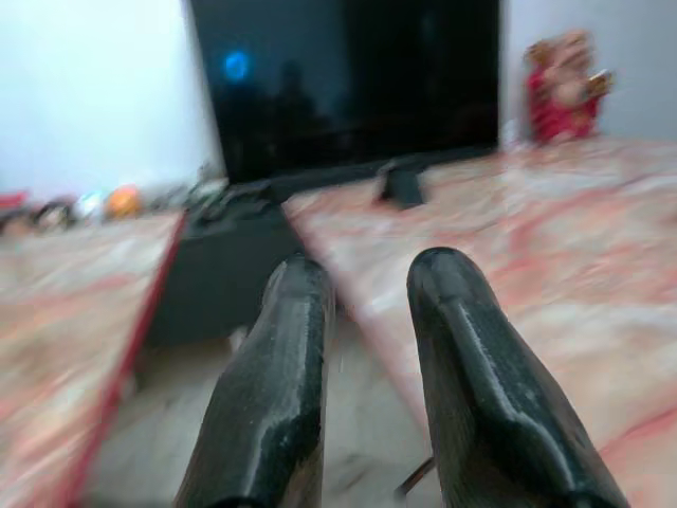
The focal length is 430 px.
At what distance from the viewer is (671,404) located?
27.3 centimetres

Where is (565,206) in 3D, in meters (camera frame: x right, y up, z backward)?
(0.336, 0.068, -0.629)

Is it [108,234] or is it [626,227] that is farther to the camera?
[108,234]

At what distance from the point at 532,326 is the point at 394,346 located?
12.3cm

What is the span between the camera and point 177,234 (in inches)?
32.76

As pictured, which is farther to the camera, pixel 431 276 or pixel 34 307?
pixel 34 307

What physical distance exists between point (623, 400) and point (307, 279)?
0.291 metres

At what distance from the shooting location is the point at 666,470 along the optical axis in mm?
235

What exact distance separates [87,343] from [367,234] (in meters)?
0.385

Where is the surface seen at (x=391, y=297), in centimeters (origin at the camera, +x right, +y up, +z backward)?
(5.5, -4.8, -45.1)

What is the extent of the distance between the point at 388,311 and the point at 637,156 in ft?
2.482

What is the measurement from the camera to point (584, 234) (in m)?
0.528

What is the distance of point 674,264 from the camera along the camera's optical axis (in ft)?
1.419

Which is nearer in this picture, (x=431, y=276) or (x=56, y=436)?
(x=431, y=276)

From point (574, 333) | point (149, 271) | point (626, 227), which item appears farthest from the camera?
point (149, 271)

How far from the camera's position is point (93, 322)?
1.631 ft

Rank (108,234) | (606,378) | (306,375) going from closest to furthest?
(306,375) → (606,378) → (108,234)

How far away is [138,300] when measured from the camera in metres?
0.534

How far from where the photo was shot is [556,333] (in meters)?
0.356

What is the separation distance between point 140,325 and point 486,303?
1.595ft

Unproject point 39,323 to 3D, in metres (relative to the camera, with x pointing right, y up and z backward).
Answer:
(-0.365, -0.086, -0.513)

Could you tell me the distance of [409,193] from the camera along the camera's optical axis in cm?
73.0

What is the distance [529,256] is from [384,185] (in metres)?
0.311
